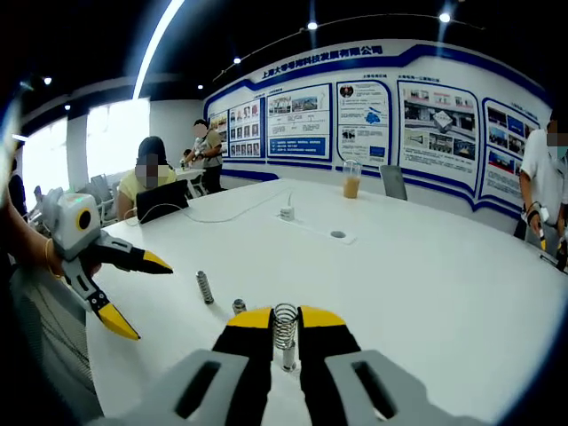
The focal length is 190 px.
**Is the point at x=439, y=175 nearer the camera than the pin at x=288, y=358, or is it the reverse?**
Looks like the pin at x=288, y=358.

**Which one is more distant from the lens: the point at x=432, y=186 or the point at x=223, y=146?**
The point at x=223, y=146, it's more distant.

**Which has the larger depth value, the point at x=416, y=328 or the point at x=274, y=161?**
The point at x=274, y=161 is further away.

**Depth check: is the point at x=224, y=201 in front of the point at x=201, y=115 from the camera's point of view? Answer yes or no.**
Yes.

